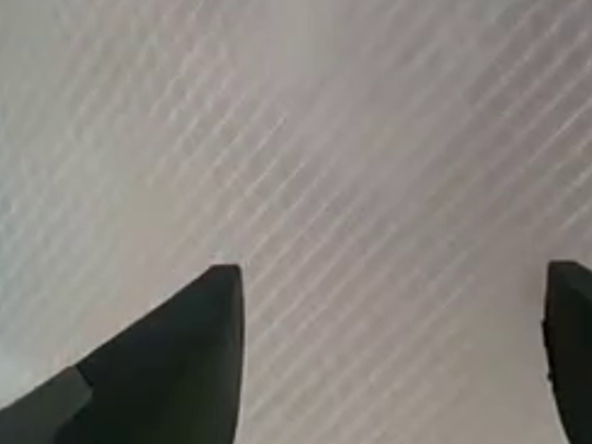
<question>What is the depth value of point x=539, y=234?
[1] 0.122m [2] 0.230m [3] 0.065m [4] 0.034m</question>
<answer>[1]</answer>
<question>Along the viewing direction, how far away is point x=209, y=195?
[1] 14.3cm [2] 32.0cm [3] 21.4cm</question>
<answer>[1]</answer>
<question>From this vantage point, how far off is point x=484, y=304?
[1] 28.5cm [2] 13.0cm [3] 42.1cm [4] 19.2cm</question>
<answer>[2]</answer>
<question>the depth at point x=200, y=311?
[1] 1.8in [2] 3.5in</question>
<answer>[2]</answer>
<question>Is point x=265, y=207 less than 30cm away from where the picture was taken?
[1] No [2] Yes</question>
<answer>[2]</answer>
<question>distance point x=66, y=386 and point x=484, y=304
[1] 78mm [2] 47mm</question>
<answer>[1]</answer>
